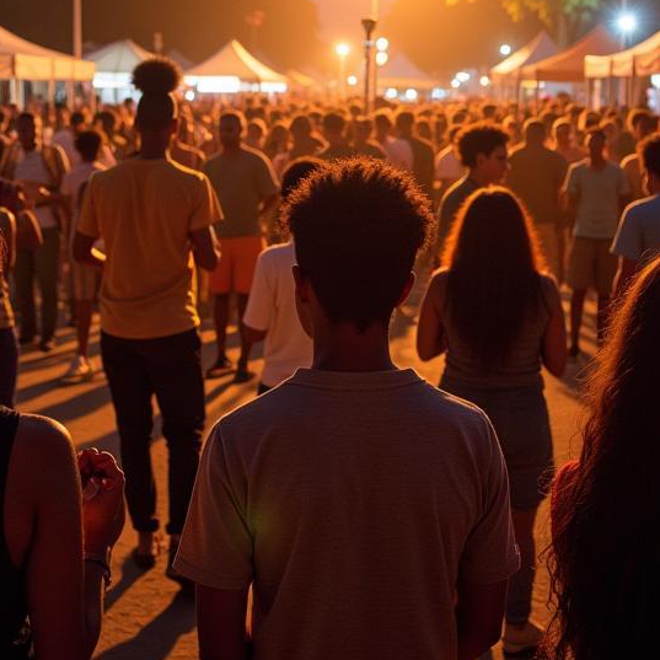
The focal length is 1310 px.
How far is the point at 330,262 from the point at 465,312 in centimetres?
264

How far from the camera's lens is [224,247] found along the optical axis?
10378 mm

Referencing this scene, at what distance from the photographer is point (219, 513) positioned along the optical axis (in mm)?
2118

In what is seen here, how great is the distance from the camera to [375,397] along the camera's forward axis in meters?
2.10

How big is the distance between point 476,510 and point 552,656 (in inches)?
10.3

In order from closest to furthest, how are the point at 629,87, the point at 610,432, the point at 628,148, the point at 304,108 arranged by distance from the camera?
the point at 610,432 < the point at 628,148 < the point at 304,108 < the point at 629,87

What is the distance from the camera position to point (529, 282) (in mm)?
4747

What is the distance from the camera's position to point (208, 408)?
8926mm

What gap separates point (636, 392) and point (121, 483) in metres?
0.91

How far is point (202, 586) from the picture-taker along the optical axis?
218cm

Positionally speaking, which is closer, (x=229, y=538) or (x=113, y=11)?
(x=229, y=538)

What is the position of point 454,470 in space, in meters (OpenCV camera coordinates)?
(0.20, 0.22, 2.12)

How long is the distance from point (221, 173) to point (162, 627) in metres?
5.41

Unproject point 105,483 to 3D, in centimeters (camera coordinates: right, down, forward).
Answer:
(-39, 27, 231)

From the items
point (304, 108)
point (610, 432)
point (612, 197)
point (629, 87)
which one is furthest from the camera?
point (629, 87)

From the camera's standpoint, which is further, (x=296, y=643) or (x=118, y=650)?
(x=118, y=650)

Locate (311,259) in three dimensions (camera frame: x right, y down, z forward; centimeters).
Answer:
(-3, -12, 215)

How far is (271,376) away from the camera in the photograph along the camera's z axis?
592 cm

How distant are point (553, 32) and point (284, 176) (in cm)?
6566

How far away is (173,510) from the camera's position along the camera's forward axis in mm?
5881

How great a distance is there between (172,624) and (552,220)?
7.52m

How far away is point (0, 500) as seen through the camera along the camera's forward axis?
204 cm
